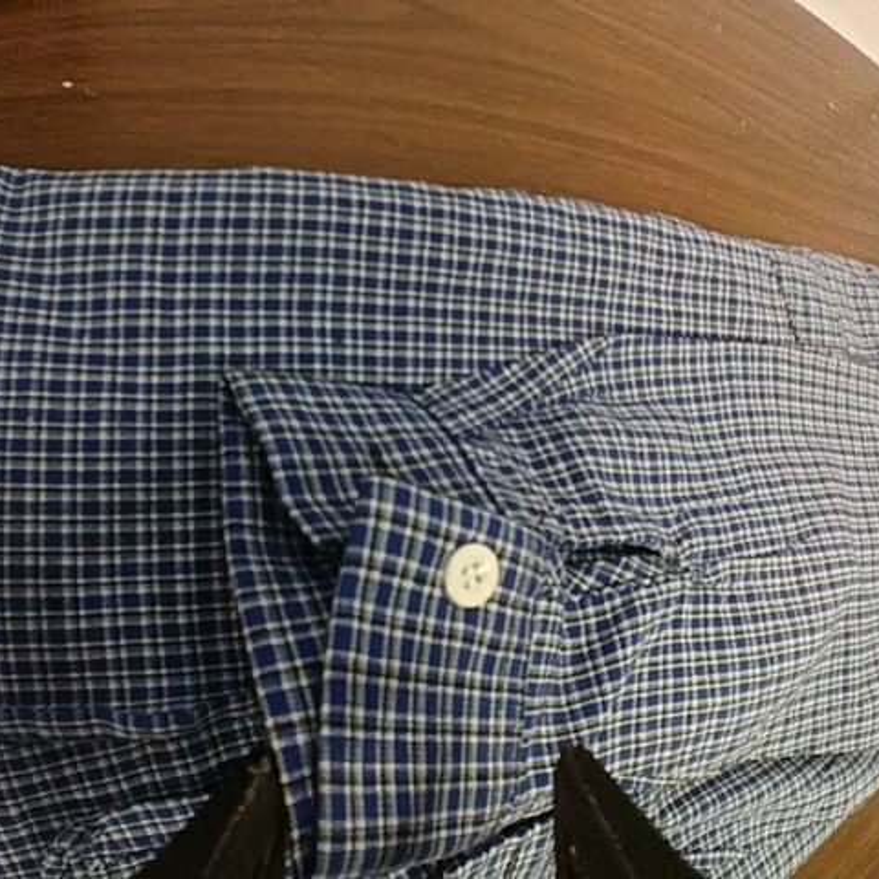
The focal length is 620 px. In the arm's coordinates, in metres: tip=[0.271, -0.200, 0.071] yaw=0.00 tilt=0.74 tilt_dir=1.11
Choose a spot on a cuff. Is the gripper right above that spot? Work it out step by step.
Cuff: pixel (418, 713)
Spot straight below the gripper: (415, 773)
Gap right in the picture: about 0.001 m
Gap up in the picture: about 0.011 m
Picture right, in the arm's axes = (cos(yaw), sin(yaw)) = (cos(0.00), sin(0.00)) = (1.000, 0.000)
Picture up, in the arm's axes = (-sin(yaw), cos(yaw)) = (0.000, 1.000)
Move = gap right * picture right + gap up * picture up = 0.001 * (1.000, 0.000) + 0.011 * (0.000, 1.000) = (0.001, 0.011) m
Target = tip + move = (0.271, -0.200) + (0.001, 0.011) = (0.272, -0.189) m
Length of the move = sqrt(0.001^2 + 0.011^2) = 0.011 m
Lined up (within 0.02 m)? 0.011 < 0.02, so yes
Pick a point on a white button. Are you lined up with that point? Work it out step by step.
White button: pixel (471, 572)
Spot straight below the gripper: (415, 773)
Gap right in the picture: about 0.010 m
Gap up in the picture: about 0.036 m
Picture right, in the arm's axes = (cos(yaw), sin(yaw)) = (cos(0.00), sin(0.00)) = (1.000, 0.000)
Picture up, in the arm's axes = (-sin(yaw), cos(yaw)) = (0.000, 1.000)
Move = gap right * picture right + gap up * picture up = 0.010 * (1.000, 0.000) + 0.036 * (0.000, 1.000) = (0.010, 0.036) m
Target = tip + move = (0.271, -0.200) + (0.010, 0.036) = (0.281, -0.164) m
Length of the move = sqrt(0.010^2 + 0.036^2) = 0.037 m
Lined up (within 0.02 m)? 0.037 >= 0.02, so no
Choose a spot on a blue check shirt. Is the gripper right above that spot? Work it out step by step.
Blue check shirt: pixel (88, 403)
Spot straight below the gripper: (415, 773)
Gap right in the picture: about -0.065 m
Gap up in the picture: about 0.073 m
Picture right, in the arm's axes = (cos(yaw), sin(yaw)) = (cos(0.00), sin(0.00)) = (1.000, 0.000)
Picture up, in the arm's axes = (-sin(yaw), cos(yaw)) = (0.000, 1.000)
Move = gap right * picture right + gap up * picture up = -0.065 * (1.000, 0.000) + 0.073 * (0.000, 1.000) = (-0.065, 0.073) m
Target = tip + move = (0.271, -0.200) + (-0.065, 0.073) = (0.206, -0.127) m
Length of the move = sqrt((-0.065)^2 + 0.073^2) = 0.098 m
Lined up (within 0.02 m)? 0.098 >= 0.02, so no
